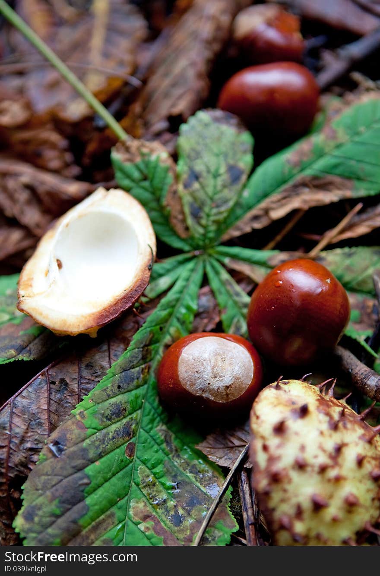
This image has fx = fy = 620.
I'd like to know which is nearer the camera: the glossy brown chestnut @ (x=210, y=376) or the white interior of shell. Reply in plain English.

The glossy brown chestnut is nearer the lens.

Where along the depth axis is the spot at (x=190, y=381), counting from the camera in centimeters? Reply in plain English.

I'd estimate 18.3 cm.

Out of the thin wooden stick @ (x=220, y=496) and the spot at (x=95, y=225), which one is the farther away? Reply in plain English.

The spot at (x=95, y=225) is further.

which is nearer, the palmate green leaf @ (x=128, y=453) or the spot at (x=196, y=275)
Reply in plain English.

Looks like the palmate green leaf @ (x=128, y=453).

From where this photo was taken, how far away is the spot at (x=5, y=96) in centimeters? Reply in plain English.

Approximately 25.6 cm.

What distance is there between the glossy brown chestnut @ (x=210, y=376) and the spot at (x=190, y=381) in centimeters? Reply in plain English.

Around 0.6 cm.

